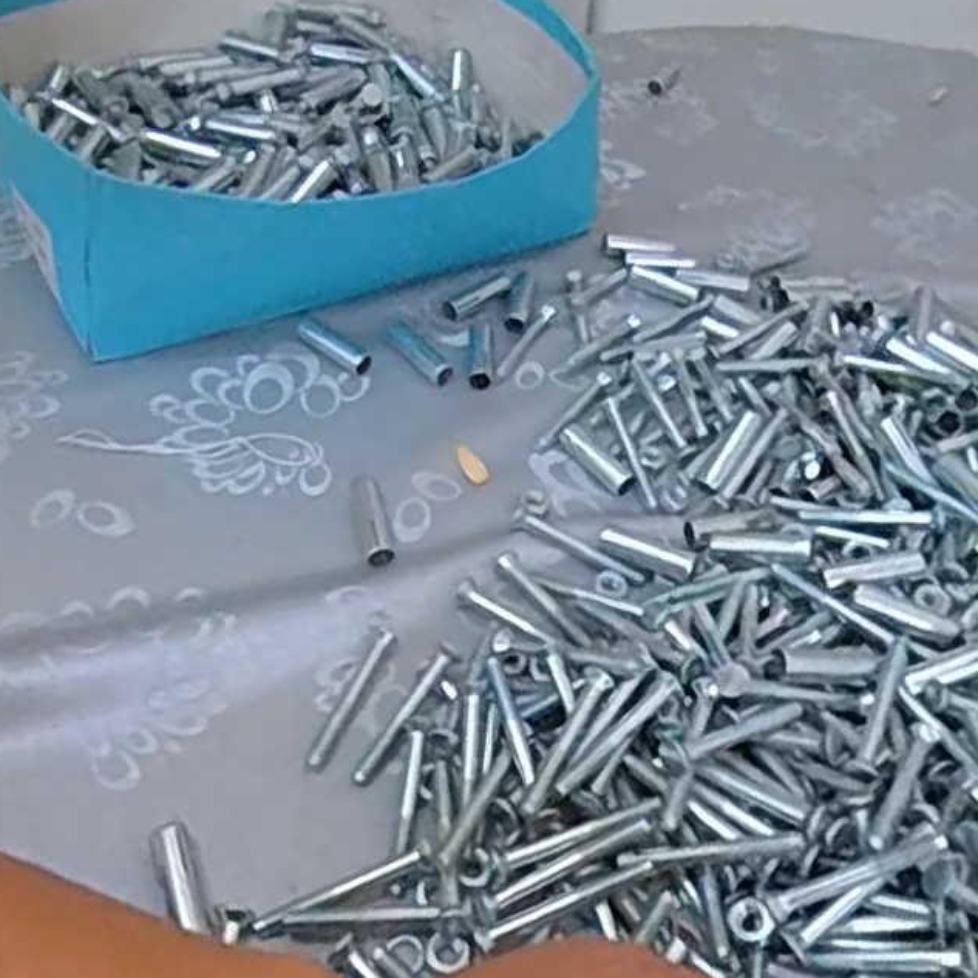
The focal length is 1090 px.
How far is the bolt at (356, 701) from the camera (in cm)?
38.1
